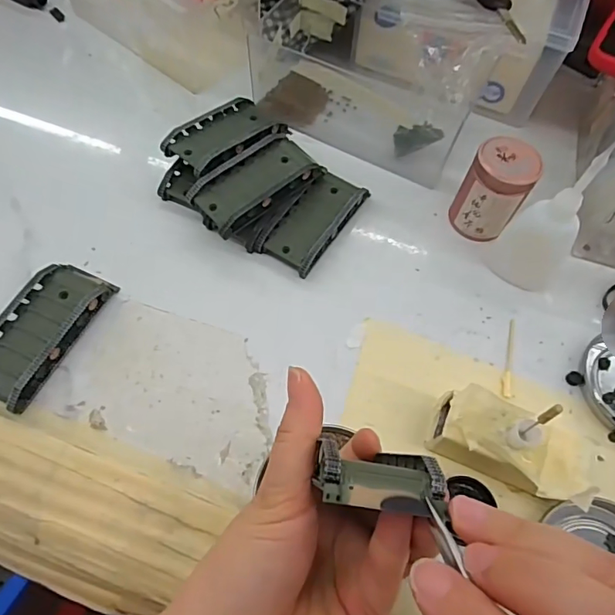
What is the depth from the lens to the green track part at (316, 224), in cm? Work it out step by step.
Edge pixels: (345, 180), (282, 261)
Actual span parallel to the image plane ≈ 7.7 cm
Apparent span = √((345 − 282)² + (261 − 180)²) = 103 px
Focal length ≈ 480 px
Depth = focal length × actual span / apparent span = 480 × 7.7 / 103 = 35.9 cm
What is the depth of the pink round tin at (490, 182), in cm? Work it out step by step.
Edge pixels: (521, 140), (471, 240)
Actual span parallel to the image plane ≈ 8.2 cm
Apparent span = √((521 − 471)² + (240 − 140)²) = 112 px
Depth = focal length × actual span / apparent span = 480 × 8.2 / 112 = 35.1 cm
